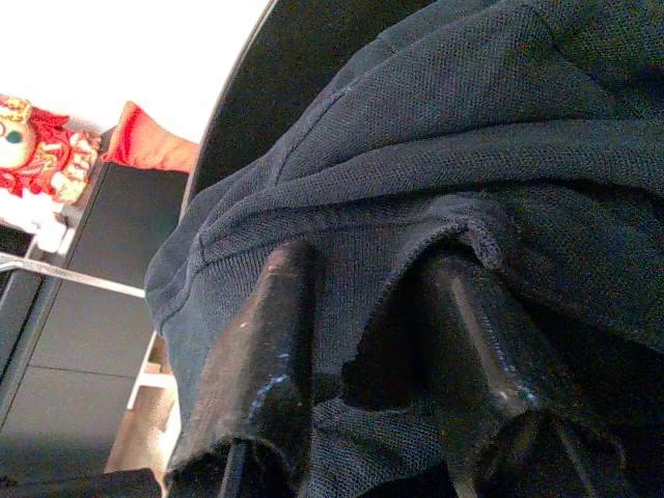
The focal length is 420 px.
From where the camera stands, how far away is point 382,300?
0.282ft

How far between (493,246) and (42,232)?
109.0 centimetres

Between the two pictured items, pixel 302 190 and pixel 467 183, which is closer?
pixel 467 183

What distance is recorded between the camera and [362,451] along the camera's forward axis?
0.096m

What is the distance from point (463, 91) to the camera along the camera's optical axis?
0.100 metres

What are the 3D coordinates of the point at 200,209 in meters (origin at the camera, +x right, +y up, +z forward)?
(-0.060, 0.016, 0.191)

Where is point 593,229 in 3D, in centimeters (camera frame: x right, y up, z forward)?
(5.3, 0.3, 8.5)

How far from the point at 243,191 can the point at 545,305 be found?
102mm

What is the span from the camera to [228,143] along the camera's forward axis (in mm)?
281

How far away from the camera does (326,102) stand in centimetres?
12.9

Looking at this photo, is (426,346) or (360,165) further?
(360,165)

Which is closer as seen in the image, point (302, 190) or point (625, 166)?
point (625, 166)

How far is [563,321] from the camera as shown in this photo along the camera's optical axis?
0.280 ft

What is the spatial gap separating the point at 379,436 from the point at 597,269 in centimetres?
5.9

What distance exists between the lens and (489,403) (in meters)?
0.059

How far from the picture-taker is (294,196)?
11.4 cm
